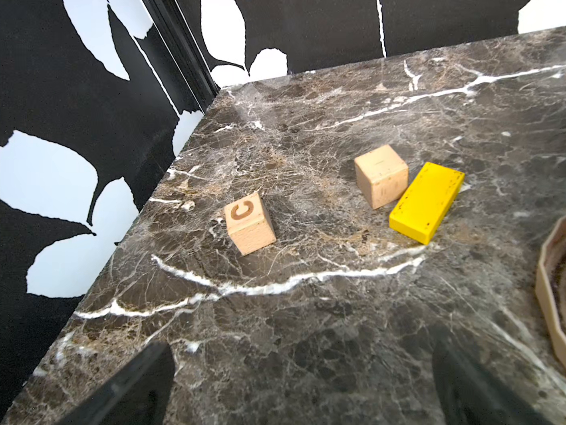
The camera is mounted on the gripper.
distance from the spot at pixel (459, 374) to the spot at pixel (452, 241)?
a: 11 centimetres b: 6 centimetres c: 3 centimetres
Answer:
a: 11 centimetres
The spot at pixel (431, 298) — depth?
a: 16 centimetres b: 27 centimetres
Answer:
a: 16 centimetres
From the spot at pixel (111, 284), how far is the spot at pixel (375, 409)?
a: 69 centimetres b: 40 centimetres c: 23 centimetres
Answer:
c: 23 centimetres
